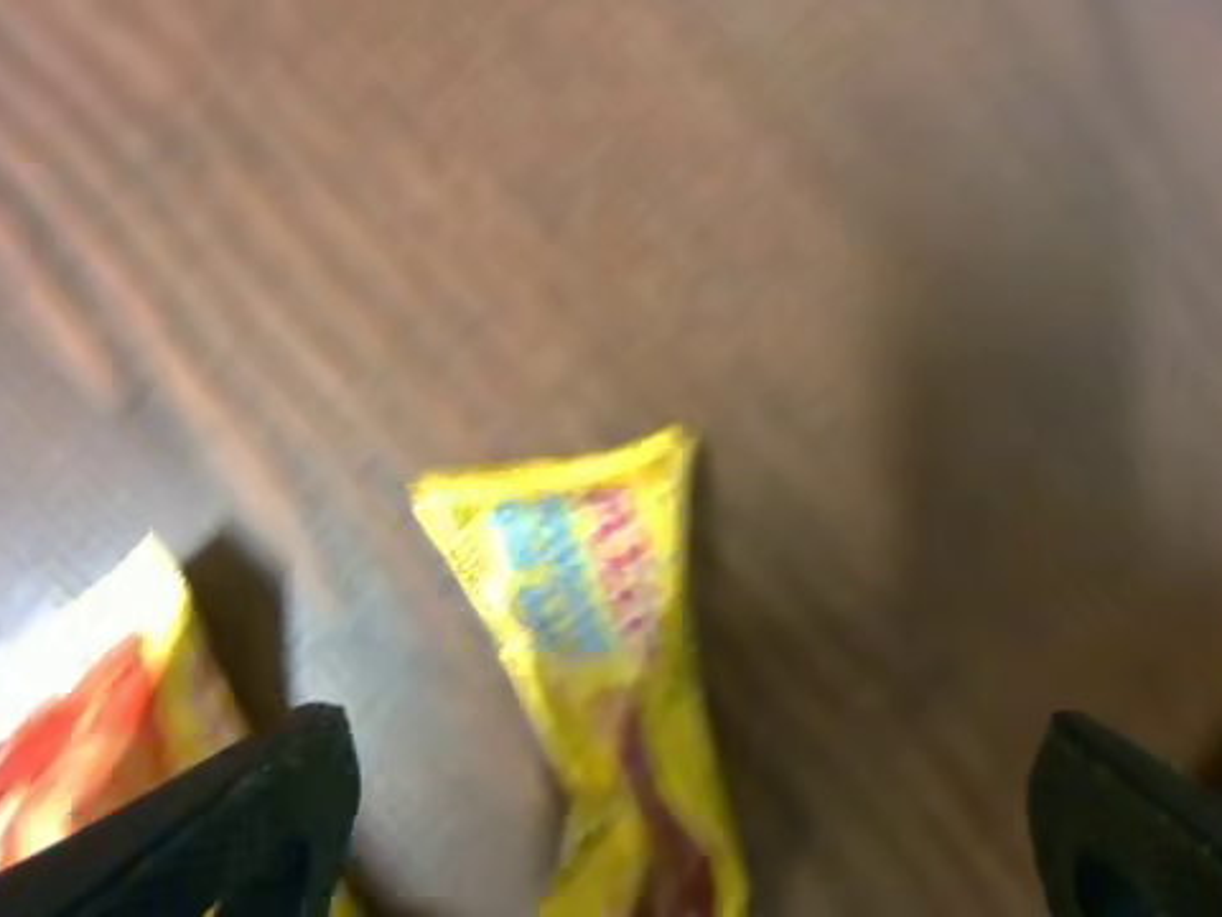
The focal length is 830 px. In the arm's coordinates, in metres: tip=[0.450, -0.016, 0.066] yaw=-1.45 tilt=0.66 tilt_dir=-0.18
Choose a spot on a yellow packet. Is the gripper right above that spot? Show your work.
Yellow packet: at (594, 640)
Spot straight below the gripper: (619, 704)
Gap right in the image ≈ -0.006 m
Gap up in the image ≈ 0.011 m
Image right, in the arm's axes = (cos(yaw), sin(yaw)) = (cos(-1.45), sin(-1.45)) = (0.121, -0.993)
Image up, in the arm's axes = (-sin(yaw), cos(yaw)) = (0.993, 0.121)
Move = gap right * image right + gap up * image up = -0.006 * (0.121, -0.993) + 0.011 * (0.993, 0.121) = (0.010, 0.007) m
New position = tip + move = (0.450, -0.016) + (0.010, 0.007) = (0.460, -0.009) m
Distance to move = sqrt(0.010^2 + 0.007^2) = 0.012 m
Lined up (within 0.02 m)? 0.012 < 0.02, so yes
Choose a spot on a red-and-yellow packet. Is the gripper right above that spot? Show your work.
Red-and-yellow packet: at (21, 742)
Spot straight below the gripper: (619, 704)
Gap right in the image ≈ -0.090 m
Gap up in the image ≈ -0.005 m
Image right, in the arm's axes = (cos(yaw), sin(yaw)) = (cos(-1.45), sin(-1.45)) = (0.121, -0.993)
Image up, in the arm's axes = (-sin(yaw), cos(yaw)) = (0.993, 0.121)
Move = gap right * image right + gap up * image up = -0.090 * (0.121, -0.993) + (-0.005) * (0.993, 0.121) = (-0.016, 0.089) m
New position = tip + move = (0.450, -0.016) + (-0.016, 0.089) = (0.434, 0.073) m
Distance to move = sqrt((-0.016)^2 + 0.089^2) = 0.090 m
Lined up (within 0.02 m)? 0.090 >= 0.02, so no
